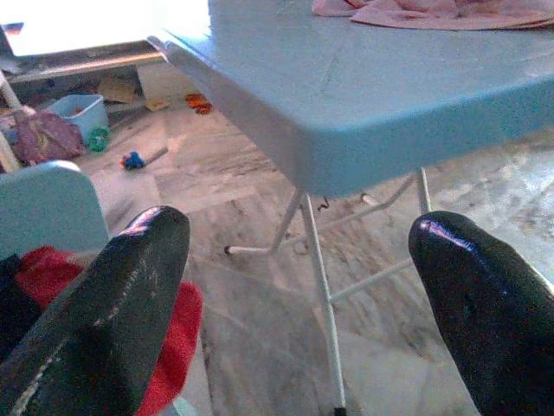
The camera is separated from the grey marble floor seen at (252, 339) by 0.87m.
Along the camera's viewing axis, the spot at (376, 275) is 0.84m out.
The camera sees the spot at (247, 248) at a depth of 1.07m.
Of the spot at (128, 293) and the spot at (408, 369), the camera is farther from the spot at (408, 369).
